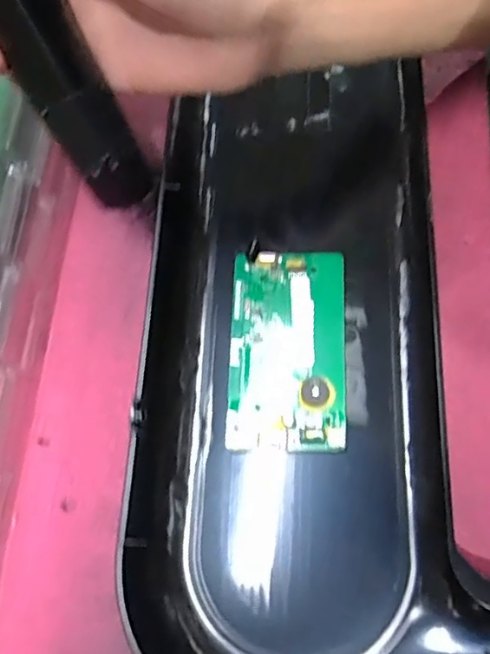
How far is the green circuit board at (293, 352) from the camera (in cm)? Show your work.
Endpoints: (289, 253), (287, 453)
True size: about 10.4 cm
Size in pixels = sqrt((289 - 287)^2 + (453 - 253)^2) = 200 px
Focal length: about 560 px
Distance = focal length * true size / size in pixels = 560 * 10.4 / 200 = 29.1 cm
